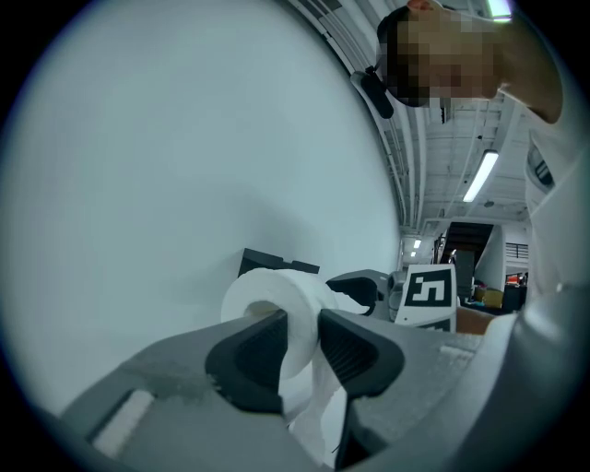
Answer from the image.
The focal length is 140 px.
The depth of the point at column 230, row 253 is 272 mm.
The estimated distance from the point at column 418, row 190 to the point at column 388, row 229 is 1187 mm.
Measured from the camera, the point at column 388, row 229 is 1539 mm away.
